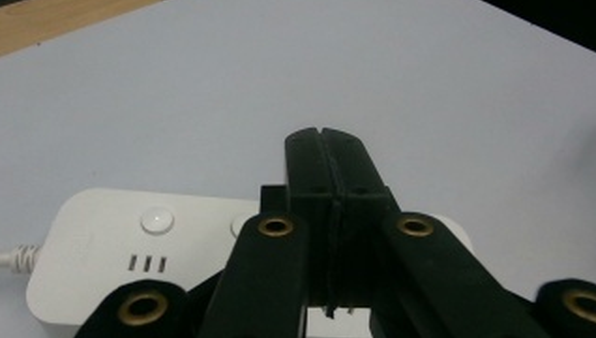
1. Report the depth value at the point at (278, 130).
291 mm
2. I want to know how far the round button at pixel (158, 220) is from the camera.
190 mm
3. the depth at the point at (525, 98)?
358 mm
